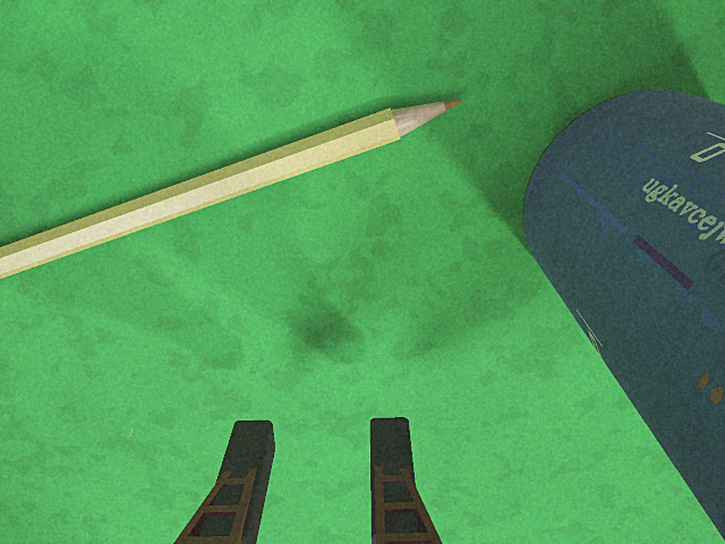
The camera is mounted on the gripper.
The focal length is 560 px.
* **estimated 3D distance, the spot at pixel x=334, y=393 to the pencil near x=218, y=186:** 7.2 centimetres
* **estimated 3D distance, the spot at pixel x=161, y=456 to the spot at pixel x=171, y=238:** 7.6 centimetres
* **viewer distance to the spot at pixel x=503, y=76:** 12.8 centimetres
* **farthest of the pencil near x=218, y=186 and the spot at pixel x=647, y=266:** the pencil near x=218, y=186
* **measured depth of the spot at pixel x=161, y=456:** 17.8 centimetres
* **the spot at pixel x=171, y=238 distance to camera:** 14.5 centimetres
